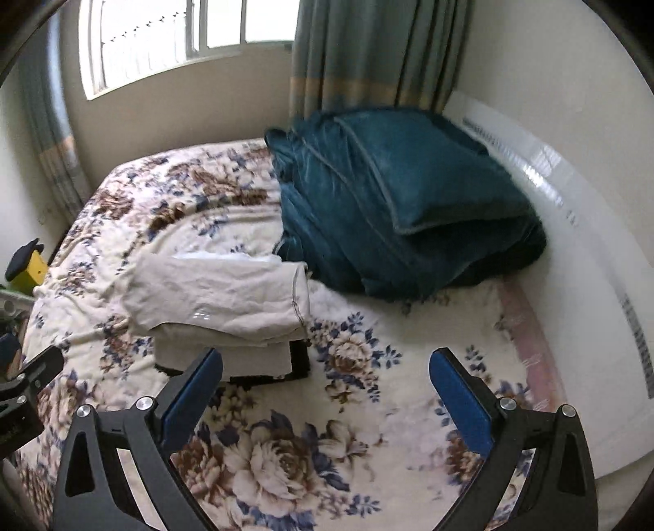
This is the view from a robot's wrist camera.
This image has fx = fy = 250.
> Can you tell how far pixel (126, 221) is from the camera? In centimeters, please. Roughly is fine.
81
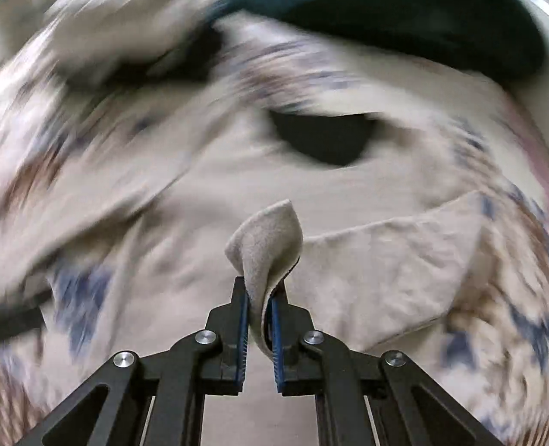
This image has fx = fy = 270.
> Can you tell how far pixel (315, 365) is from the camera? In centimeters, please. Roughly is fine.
7
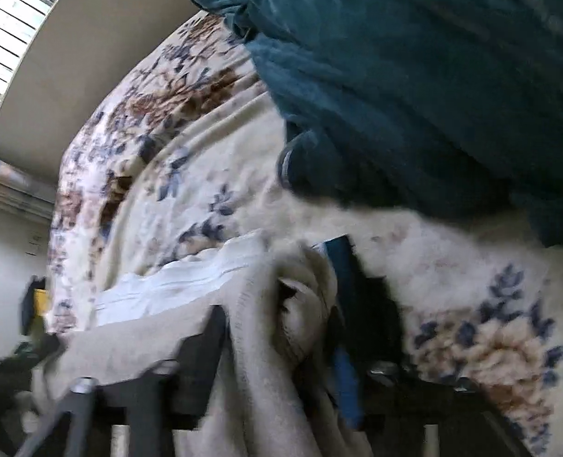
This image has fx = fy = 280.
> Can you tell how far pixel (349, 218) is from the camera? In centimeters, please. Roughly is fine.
32
